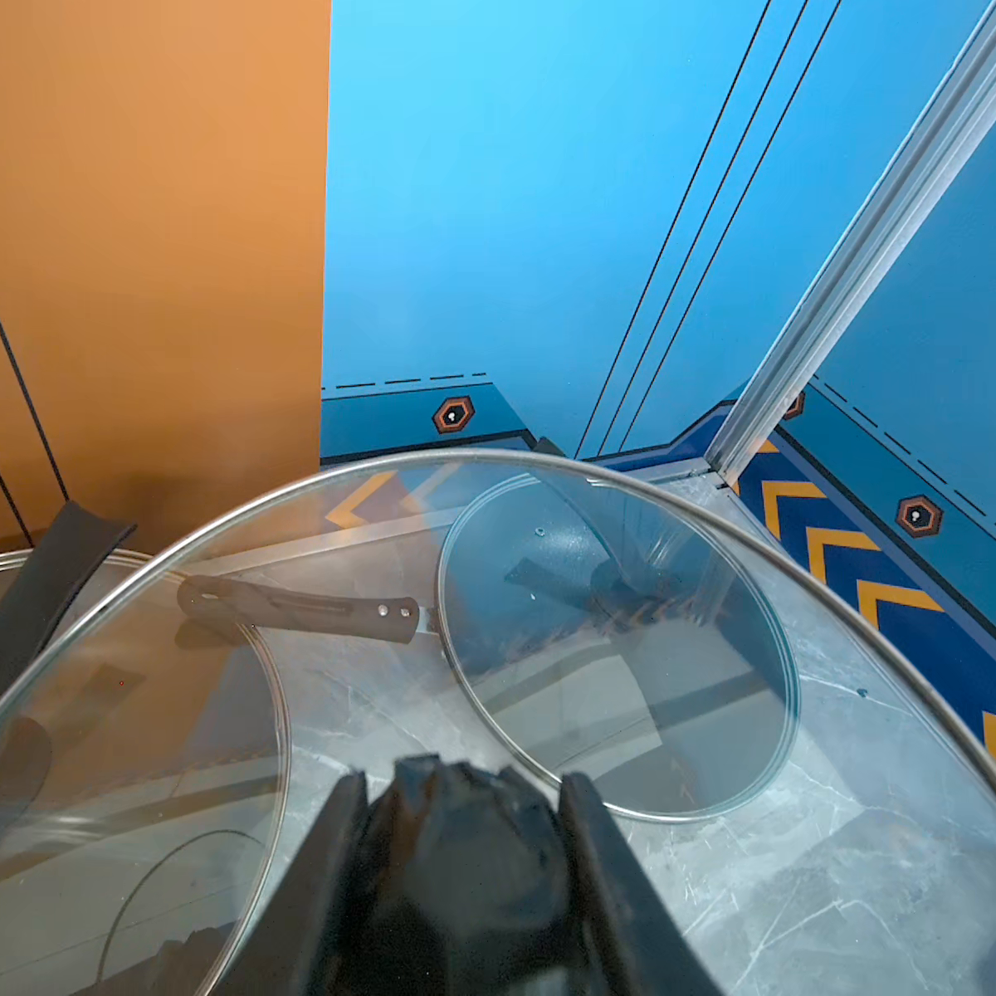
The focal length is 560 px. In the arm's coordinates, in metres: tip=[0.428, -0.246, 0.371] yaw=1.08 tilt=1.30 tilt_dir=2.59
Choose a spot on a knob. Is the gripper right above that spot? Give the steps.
Knob: pixel (465, 828)
Where the gripper would land: (467, 804)
Gap right in the picture: about -0.004 m
Gap up in the picture: about -0.009 m
Picture right, in the arm's axes = (cos(yaw), sin(yaw)) = (cos(1.08), sin(1.08)) = (0.471, 0.882)
Picture up, in the arm's axes = (-sin(yaw), cos(yaw)) = (-0.882, 0.471)
Move = gap right * picture right + gap up * picture up = -0.004 * (0.471, 0.882) + (-0.009) * (-0.882, 0.471) = (0.006, -0.008) m
Goal = tip + move = (0.428, -0.246) + (0.006, -0.008) = (0.434, -0.254) m
Distance to move = sqrt(0.006^2 + (-0.008)^2) = 0.010 m
Lined up (within 0.02 m)? 0.010 < 0.02, so yes
